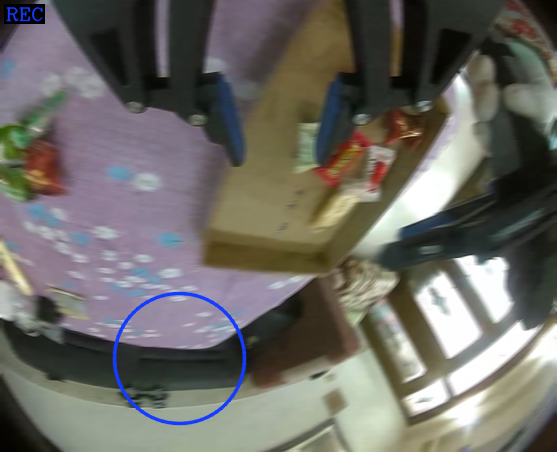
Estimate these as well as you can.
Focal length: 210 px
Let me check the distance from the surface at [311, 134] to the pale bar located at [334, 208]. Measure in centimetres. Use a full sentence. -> The actual distance between the surface at [311, 134] and the pale bar located at [334, 208] is close to 10.6 cm.
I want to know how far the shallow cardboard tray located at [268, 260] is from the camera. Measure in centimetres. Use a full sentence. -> Measured from the camera, the shallow cardboard tray located at [268, 260] is 28.0 cm away.
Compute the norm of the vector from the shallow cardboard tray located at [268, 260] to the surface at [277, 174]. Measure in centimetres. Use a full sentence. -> The Euclidean distance from the shallow cardboard tray located at [268, 260] to the surface at [277, 174] measures 12.1 cm.
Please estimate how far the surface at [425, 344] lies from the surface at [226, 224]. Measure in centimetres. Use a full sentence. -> The surface at [226, 224] lies at a distance from the surface at [425, 344] of about 322.1 cm.
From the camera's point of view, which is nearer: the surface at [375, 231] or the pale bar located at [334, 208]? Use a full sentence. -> Between the surface at [375, 231] and the pale bar located at [334, 208], the lens is nearest to the pale bar located at [334, 208].
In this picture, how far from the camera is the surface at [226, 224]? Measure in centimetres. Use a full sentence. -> The image puts the surface at [226, 224] at a depth of 24.2 cm.
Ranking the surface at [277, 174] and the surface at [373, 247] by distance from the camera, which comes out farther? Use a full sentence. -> Ranking the surface at [277, 174] and the surface at [373, 247] by depth, the farther comes out as the surface at [373, 247].
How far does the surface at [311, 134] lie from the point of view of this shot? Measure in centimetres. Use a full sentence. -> From the viewpoint of this photo, the surface at [311, 134] is 18.2 cm away.
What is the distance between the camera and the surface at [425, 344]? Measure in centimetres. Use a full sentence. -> In this image, the depth of the surface at [425, 344] is roughly 201.9 cm.
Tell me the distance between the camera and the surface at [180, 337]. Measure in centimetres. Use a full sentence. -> The camera is separated from the surface at [180, 337] by 45.2 cm.
